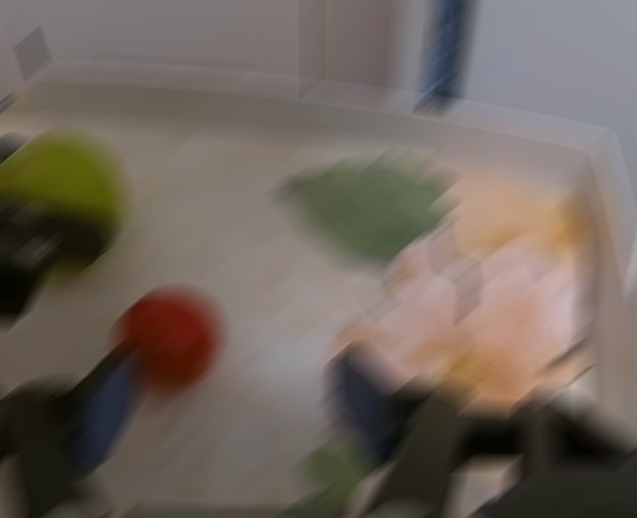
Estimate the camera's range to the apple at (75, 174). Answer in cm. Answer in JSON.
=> {"estimate_cm": 17.8}
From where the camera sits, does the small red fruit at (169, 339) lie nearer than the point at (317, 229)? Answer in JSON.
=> {"estimate": true}
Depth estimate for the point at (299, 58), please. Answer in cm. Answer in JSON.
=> {"estimate_cm": 117.3}
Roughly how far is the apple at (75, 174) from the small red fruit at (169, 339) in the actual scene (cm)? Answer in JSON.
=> {"estimate_cm": 6.8}
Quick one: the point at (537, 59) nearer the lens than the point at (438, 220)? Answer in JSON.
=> {"estimate": false}
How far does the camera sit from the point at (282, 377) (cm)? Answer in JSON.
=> {"estimate_cm": 18.2}
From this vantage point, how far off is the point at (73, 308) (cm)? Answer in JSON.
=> {"estimate_cm": 19.4}
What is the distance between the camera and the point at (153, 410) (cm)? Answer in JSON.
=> {"estimate_cm": 17.1}
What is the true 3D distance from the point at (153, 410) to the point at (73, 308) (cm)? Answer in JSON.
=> {"estimate_cm": 5.5}
